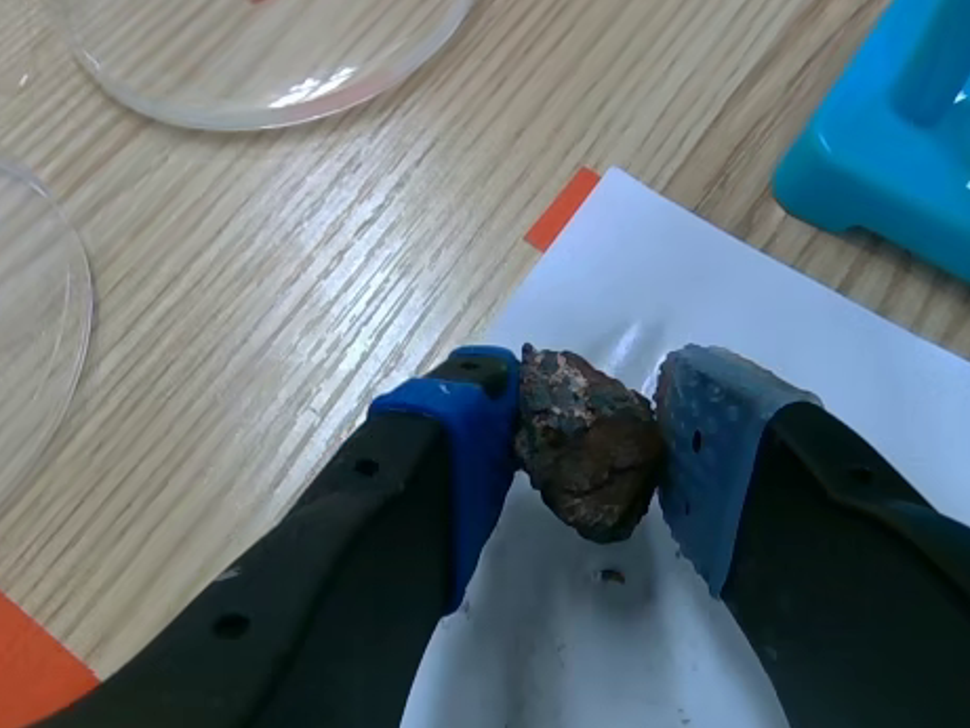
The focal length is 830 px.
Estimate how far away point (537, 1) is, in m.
0.168
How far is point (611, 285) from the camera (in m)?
0.141
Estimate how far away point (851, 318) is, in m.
0.136
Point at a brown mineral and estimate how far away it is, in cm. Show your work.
Position in the image: (588, 461)
Edge pixels: (581, 536), (596, 368)
Size in the image = √((596 - 581)² + (536 - 368)²) = 169 px
Real size ≈ 2.6 cm
Distance = focal length × real size / size in the image = 830 × 2.6 / 169 = 12.8 cm
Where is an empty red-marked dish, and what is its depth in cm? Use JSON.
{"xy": [150, 43], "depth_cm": 16.8}
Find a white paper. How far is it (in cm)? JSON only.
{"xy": [931, 453], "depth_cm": 12.6}
